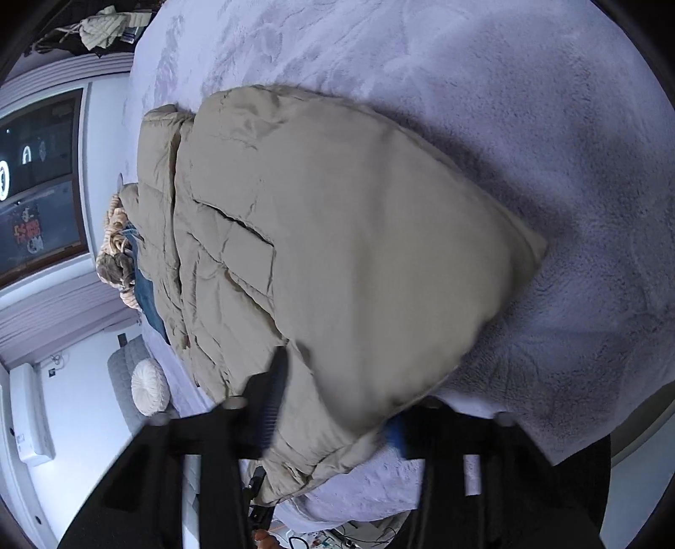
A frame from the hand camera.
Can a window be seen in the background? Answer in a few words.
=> Yes, on the left side.
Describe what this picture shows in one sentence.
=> A tilted close-up from a gripper's camera shows a beige padded jacket lying on a pale lavender fuzzy blanket, with a window and a white wall-mounted air conditioner in the room behind.
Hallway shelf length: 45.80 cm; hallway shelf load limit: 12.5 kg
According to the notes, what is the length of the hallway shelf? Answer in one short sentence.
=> The hallway shelf is 45.80 cm long.
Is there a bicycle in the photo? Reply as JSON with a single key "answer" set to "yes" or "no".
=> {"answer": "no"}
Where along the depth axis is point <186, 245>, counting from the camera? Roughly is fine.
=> ~243 millimeters
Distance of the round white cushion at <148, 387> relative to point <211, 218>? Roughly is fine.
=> ~1585 millimeters
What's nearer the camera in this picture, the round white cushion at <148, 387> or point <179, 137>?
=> point <179, 137>
